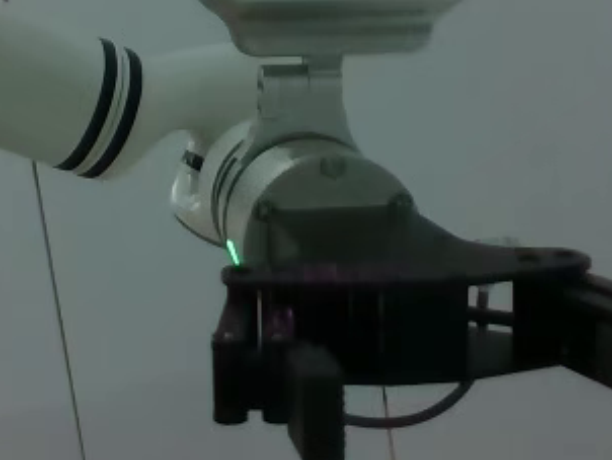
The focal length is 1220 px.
Pixel (47, 365) and pixel (146, 444): distance? [feet] Reply in plain English. The distance separating pixel (47, 365) and pixel (146, 444) is roughly 0.5ft.
Let me know the depth of pixel (47, 365). [feet] Reply in plain English. The distance from the camera to pixel (47, 365) is 5.1ft.
Taking depth into account, what's the distance between pixel (442, 140) and pixel (47, 288)? [feet] Reply in plain English. distance from pixel (442, 140) to pixel (47, 288) is roughly 1.7ft
So how far away from us is pixel (146, 444) in this picture? [feet] Reply in plain English. Pixel (146, 444) appears at a camera distance of 5.1ft.
Quick one: depth of pixel (47, 288)? [feet] Reply in plain English. The distance from the camera to pixel (47, 288) is 5.0ft.
Let me check the distance from pixel (503, 144) to pixel (130, 353). [feet] Reply in plain English. Measured point to point, pixel (503, 144) and pixel (130, 353) are 1.7ft apart.
Depth of pixel (442, 140) from the viewer? [feet] Reply in plain English. The distance from the camera to pixel (442, 140) is 4.7ft.
Estimate the camera's range to pixel (146, 317). [feet] Reply in plain English. Pixel (146, 317) appears at a camera distance of 5.0ft.
